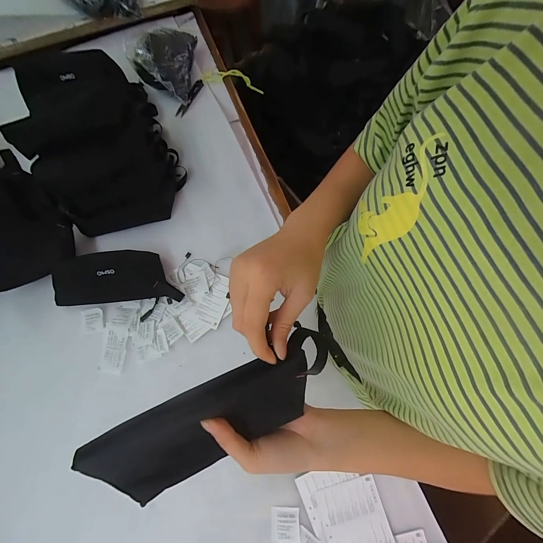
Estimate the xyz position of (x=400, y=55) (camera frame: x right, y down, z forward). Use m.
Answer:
(0.390, -0.650, 0.809)

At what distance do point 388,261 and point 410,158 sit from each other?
0.079m

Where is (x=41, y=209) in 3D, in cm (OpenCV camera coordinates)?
(-38.3, -10.3, 44.7)

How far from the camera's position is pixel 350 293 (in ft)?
0.954

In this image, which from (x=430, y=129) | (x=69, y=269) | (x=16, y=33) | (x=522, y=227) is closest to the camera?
(x=522, y=227)

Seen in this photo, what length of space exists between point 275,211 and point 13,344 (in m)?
0.513

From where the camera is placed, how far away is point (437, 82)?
0.196m

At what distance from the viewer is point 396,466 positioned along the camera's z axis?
273 millimetres

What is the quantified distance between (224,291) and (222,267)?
0.145 feet

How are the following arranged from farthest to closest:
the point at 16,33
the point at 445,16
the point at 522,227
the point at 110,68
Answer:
1. the point at 445,16
2. the point at 16,33
3. the point at 110,68
4. the point at 522,227

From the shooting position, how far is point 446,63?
0.185 metres

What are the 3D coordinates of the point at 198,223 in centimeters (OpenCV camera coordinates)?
(-13.9, -9.0, 50.9)

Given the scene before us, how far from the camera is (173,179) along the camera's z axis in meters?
0.502

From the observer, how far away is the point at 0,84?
56.1 cm

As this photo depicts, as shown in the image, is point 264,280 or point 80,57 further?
point 80,57

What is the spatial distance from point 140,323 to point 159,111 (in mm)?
435

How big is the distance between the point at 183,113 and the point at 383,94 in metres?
0.648

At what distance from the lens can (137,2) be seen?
56.2cm

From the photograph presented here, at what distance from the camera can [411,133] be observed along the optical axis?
0.197 meters

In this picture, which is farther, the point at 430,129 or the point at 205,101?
the point at 205,101

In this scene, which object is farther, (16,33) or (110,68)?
(16,33)

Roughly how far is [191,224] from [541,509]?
545 millimetres

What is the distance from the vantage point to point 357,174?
0.304 meters
